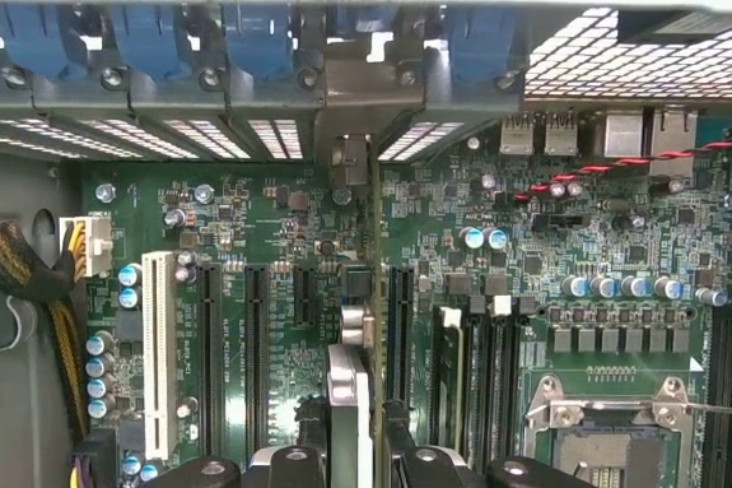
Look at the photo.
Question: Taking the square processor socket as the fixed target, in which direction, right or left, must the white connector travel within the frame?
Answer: Right.

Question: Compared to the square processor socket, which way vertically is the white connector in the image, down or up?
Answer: Up.

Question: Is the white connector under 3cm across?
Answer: Yes.

